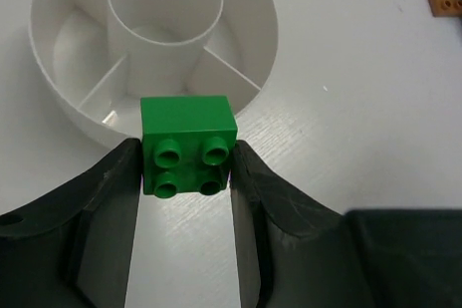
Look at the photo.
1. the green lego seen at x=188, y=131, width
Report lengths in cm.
3.1
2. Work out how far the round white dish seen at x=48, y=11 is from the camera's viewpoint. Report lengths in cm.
24.9
